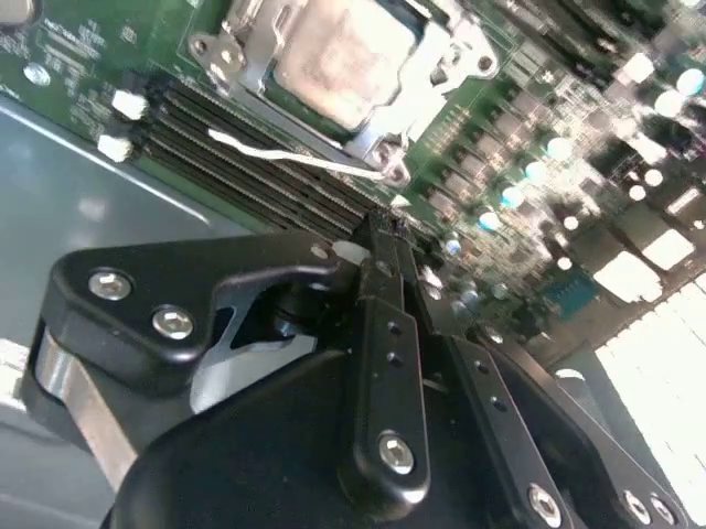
the cover located at (441,66) z distance from camera - 6.4 inches
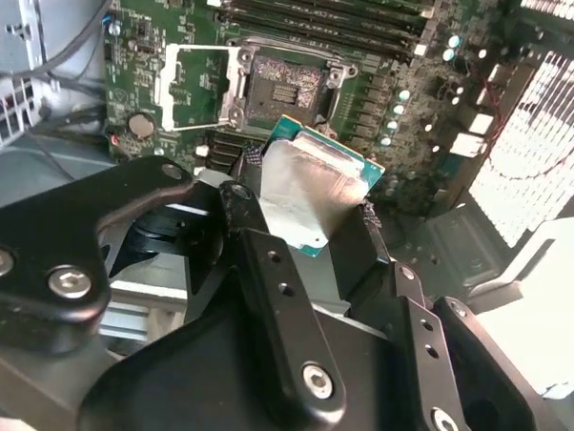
pixel (269,321) z distance from camera - 2.7 inches
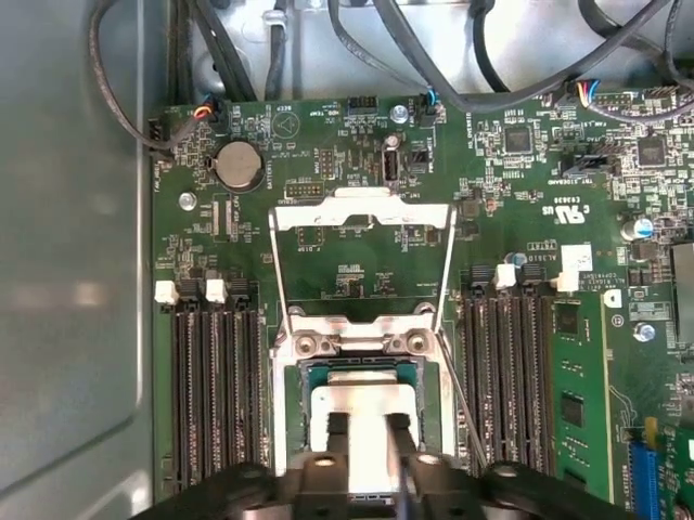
the cpu cover located at (363,209) z distance from camera - 5.5 inches
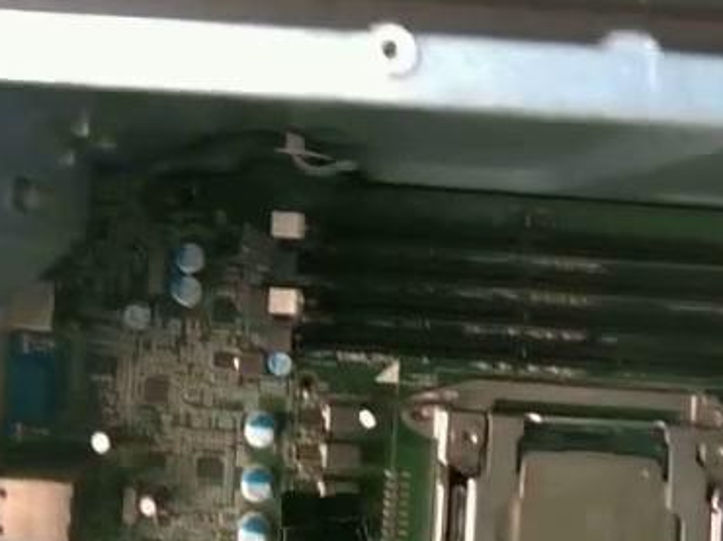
the small white triangle located at (387,374) z distance from camera - 8.8 inches
